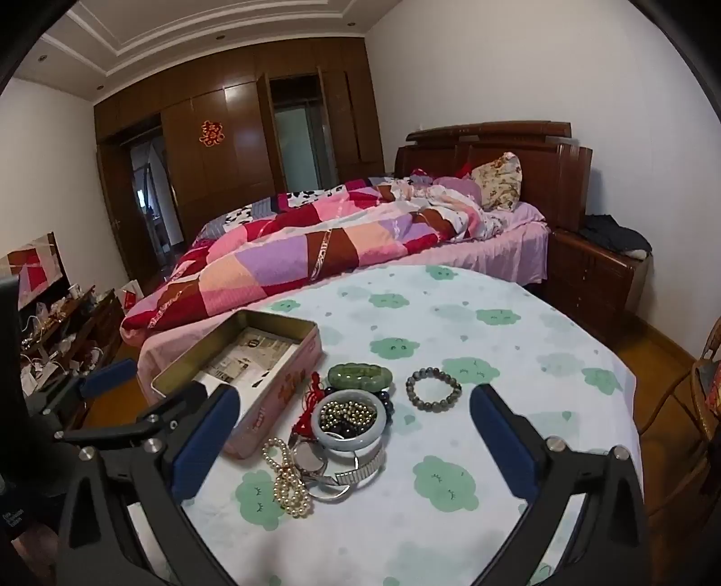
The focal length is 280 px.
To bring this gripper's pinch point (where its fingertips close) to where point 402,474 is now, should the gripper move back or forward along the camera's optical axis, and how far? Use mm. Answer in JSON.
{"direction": "forward", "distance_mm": 78}

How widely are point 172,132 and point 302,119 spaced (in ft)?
6.26

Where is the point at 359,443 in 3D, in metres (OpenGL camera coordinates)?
(0.007, -0.119, -0.221)

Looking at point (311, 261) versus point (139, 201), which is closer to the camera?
point (311, 261)

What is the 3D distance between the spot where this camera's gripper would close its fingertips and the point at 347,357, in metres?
0.23

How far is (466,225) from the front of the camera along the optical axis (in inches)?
43.74

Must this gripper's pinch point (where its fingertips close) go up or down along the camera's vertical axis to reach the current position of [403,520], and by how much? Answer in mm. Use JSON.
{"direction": "down", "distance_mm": 132}

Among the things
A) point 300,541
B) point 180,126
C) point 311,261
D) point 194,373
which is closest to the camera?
point 300,541

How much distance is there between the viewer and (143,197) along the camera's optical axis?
10.428ft

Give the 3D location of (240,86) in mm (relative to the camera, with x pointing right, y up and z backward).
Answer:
(-1306, 2603, -2266)

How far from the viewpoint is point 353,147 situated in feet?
10.04

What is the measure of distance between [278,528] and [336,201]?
1306 millimetres

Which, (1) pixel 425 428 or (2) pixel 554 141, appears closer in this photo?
(1) pixel 425 428

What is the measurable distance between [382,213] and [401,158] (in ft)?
5.96

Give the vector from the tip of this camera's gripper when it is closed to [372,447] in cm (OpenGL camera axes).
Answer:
(1.8, -9.4, -10.5)

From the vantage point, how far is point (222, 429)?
90 mm

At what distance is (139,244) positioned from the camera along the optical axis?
115.65 inches

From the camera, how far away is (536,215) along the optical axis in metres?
1.23

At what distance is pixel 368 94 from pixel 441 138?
1626mm

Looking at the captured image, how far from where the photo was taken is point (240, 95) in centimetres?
232.4

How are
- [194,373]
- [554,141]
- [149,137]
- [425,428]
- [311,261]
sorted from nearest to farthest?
[425,428]
[194,373]
[311,261]
[554,141]
[149,137]

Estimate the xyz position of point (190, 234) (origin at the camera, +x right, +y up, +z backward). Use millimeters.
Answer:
(-1967, 888, -2869)

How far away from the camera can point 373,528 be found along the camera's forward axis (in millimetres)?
166

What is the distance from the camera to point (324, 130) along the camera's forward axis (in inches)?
110.11

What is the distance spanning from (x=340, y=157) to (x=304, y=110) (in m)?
1.23

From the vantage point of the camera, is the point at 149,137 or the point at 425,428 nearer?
the point at 425,428

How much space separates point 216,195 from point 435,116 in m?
2.54
